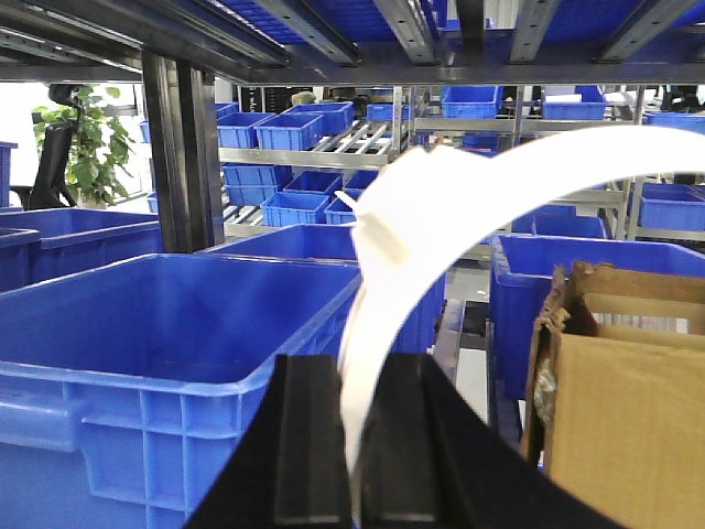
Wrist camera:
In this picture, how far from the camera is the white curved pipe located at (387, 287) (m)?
0.110 m.

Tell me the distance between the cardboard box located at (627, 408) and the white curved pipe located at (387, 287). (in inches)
12.8 in.

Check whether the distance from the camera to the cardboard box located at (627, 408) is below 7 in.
No.

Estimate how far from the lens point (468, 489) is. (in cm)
7.3 cm.

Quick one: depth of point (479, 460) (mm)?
81 mm.

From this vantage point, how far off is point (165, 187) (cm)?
103.4 cm.

